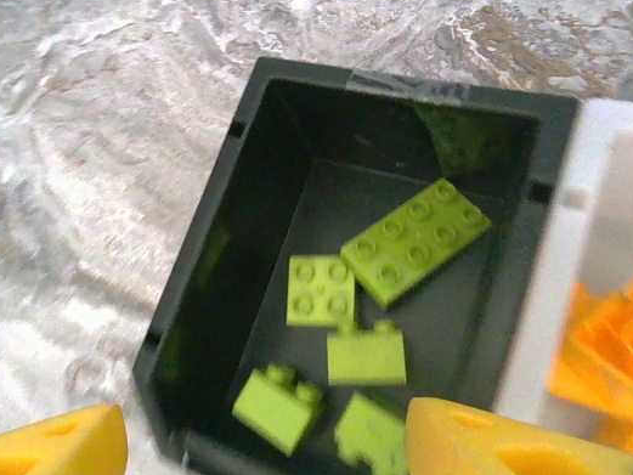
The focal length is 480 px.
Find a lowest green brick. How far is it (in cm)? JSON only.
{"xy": [374, 439], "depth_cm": 18.8}
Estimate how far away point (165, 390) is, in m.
0.19
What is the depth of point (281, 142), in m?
0.22
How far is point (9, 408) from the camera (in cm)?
29.3
